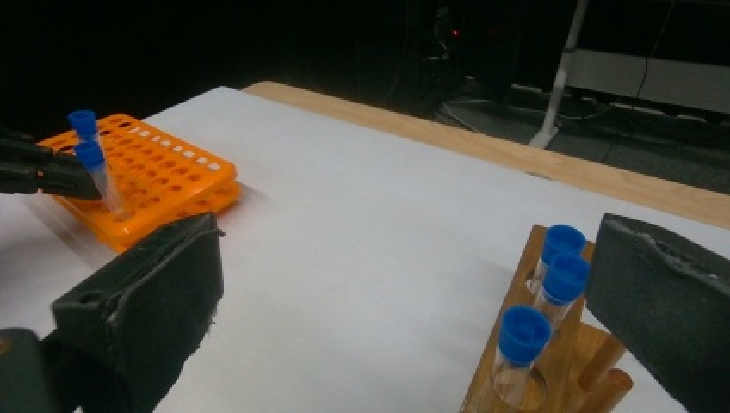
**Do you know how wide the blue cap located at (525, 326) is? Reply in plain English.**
I'd estimate 1.6 centimeters.

